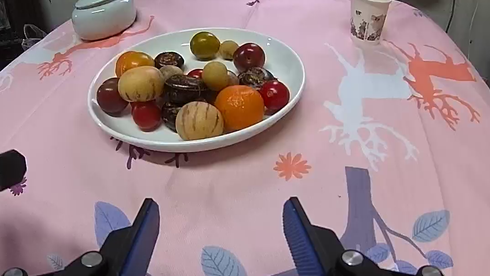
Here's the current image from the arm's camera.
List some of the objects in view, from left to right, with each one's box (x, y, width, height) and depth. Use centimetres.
white plate: [87, 28, 218, 125], 34.8 cm
red cherry tomato: [96, 77, 32, 39], 28.3 cm
orange fruit: [115, 51, 39, 27], 30.1 cm
small yellow fruit: [118, 66, 46, 37], 25.1 cm
red cherry tomato: [131, 101, 30, 30], 27.1 cm
dark brown dried fruit: [154, 52, 31, 18], 35.6 cm
dark brown dried fruit: [161, 103, 21, 29], 27.3 cm
dark brown dried fruit: [164, 74, 44, 32], 25.8 cm
small yellow fruit: [176, 102, 48, 39], 22.9 cm
small yellow fruit: [201, 61, 28, 31], 26.0 cm
orange fruit: [214, 85, 50, 45], 25.0 cm
small yellow fruit: [219, 40, 20, 20], 37.2 cm
red cherry tomato: [233, 43, 33, 30], 33.0 cm
dark brown dried fruit: [239, 67, 36, 23], 30.0 cm
red cherry tomato: [260, 80, 30, 31], 26.8 cm

